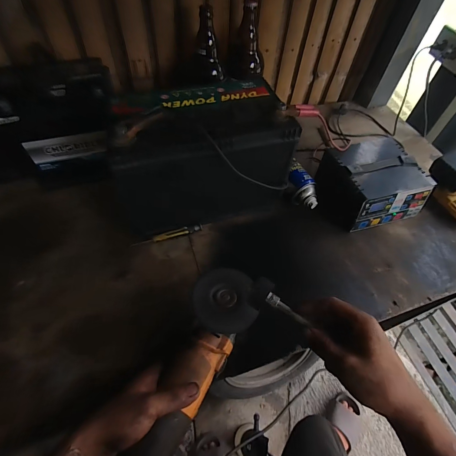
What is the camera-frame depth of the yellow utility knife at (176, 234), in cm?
53.7
